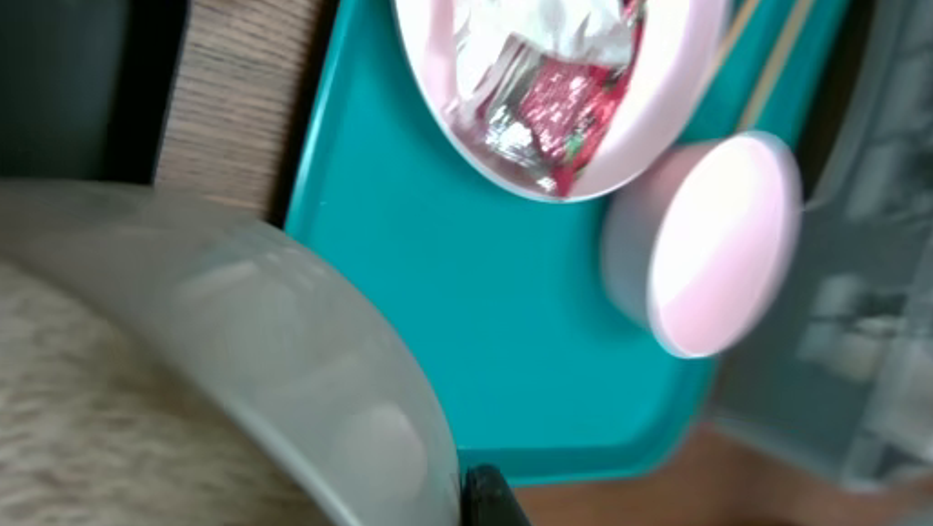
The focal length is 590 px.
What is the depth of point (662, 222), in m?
0.274
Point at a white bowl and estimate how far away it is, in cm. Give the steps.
Location: (704, 219)
Edges: (630, 315), (790, 155)
Span in the image = sqrt((790 - 630)**2 + (315 - 155)**2) = 226 px
True span ~ 12.1 cm
Depth = focal length * true span / span in the image = 590 * 12.1 / 226 = 31.6 cm
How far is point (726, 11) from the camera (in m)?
0.293
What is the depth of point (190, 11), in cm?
18.5
